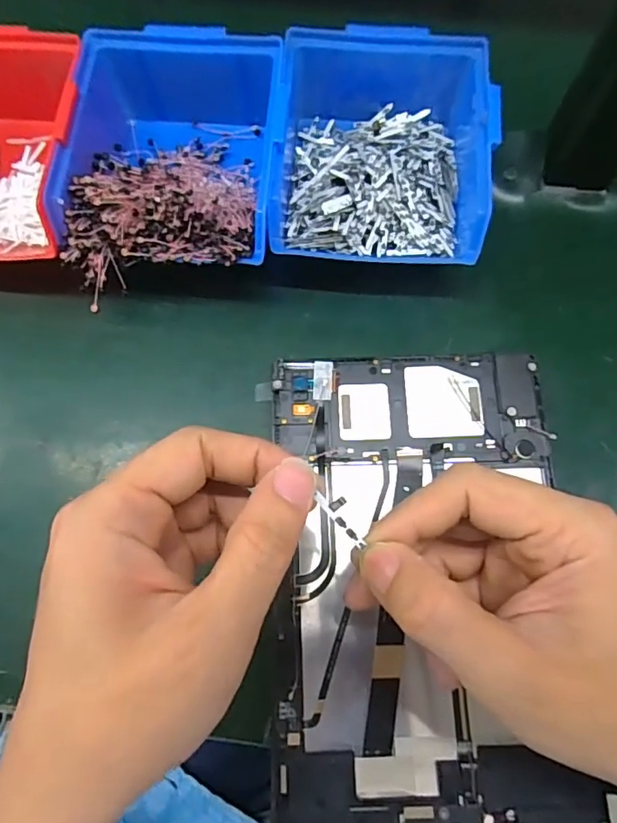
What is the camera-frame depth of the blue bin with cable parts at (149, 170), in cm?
32.5
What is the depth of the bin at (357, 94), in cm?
32.6
